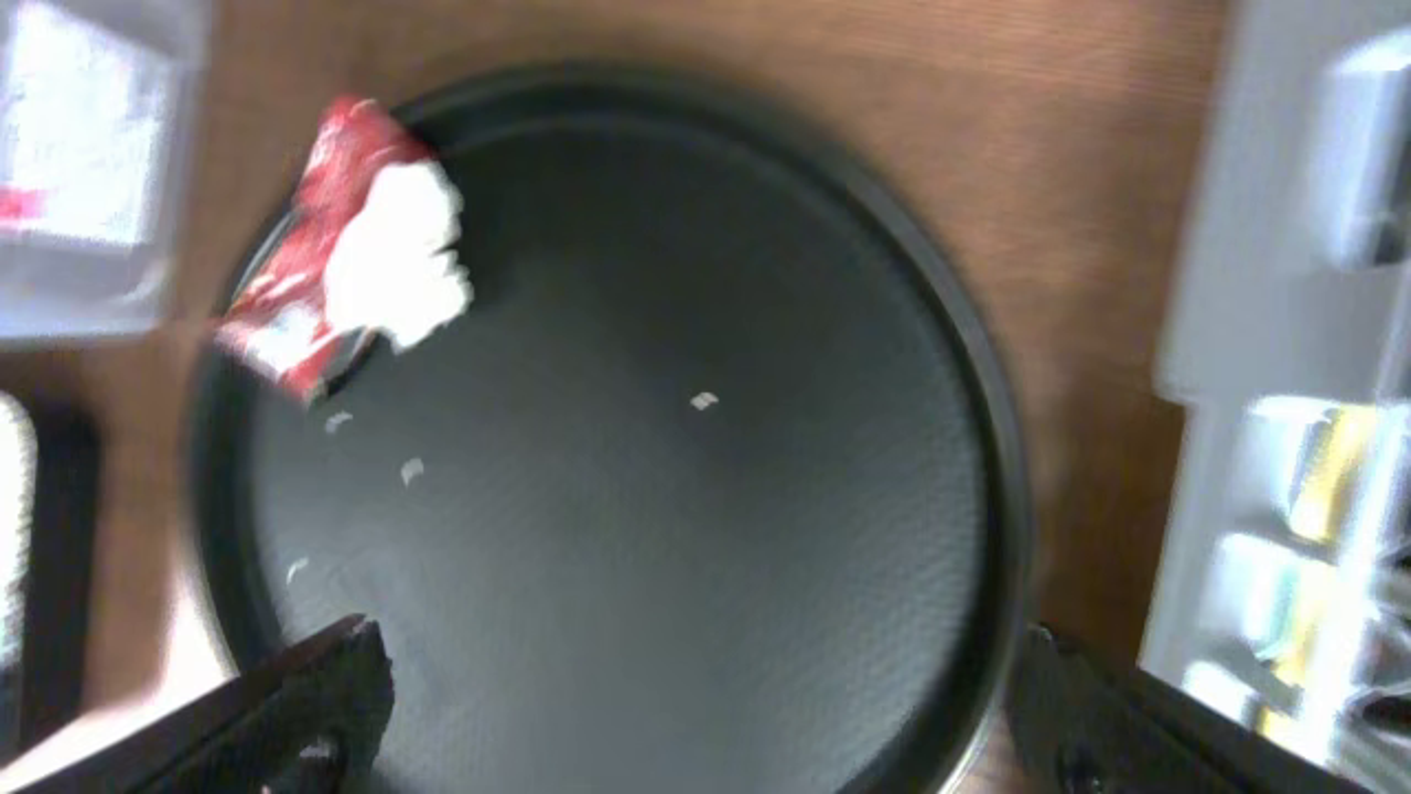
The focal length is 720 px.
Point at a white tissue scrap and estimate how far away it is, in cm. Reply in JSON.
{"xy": [400, 290], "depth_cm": 28.6}
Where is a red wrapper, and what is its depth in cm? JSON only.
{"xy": [272, 329], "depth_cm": 30.7}
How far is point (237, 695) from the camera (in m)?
0.07
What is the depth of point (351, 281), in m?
0.28
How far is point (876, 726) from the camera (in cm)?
28.8
